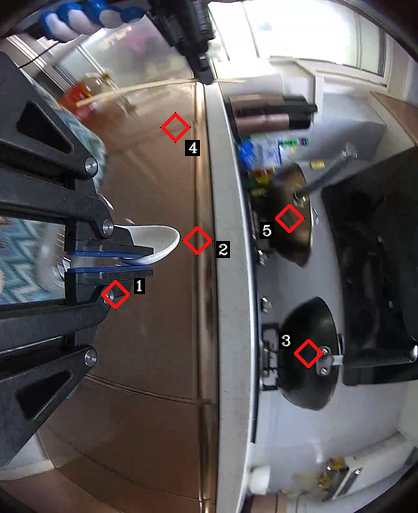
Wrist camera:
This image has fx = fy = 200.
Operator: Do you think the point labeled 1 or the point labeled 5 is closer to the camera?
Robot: the point labeled 1
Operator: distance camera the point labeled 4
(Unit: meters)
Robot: 0.400 m
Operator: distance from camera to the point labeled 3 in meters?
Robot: 0.341 m
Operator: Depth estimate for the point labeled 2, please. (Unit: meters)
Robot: 0.300 m
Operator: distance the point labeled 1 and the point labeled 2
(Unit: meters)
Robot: 0.223 m
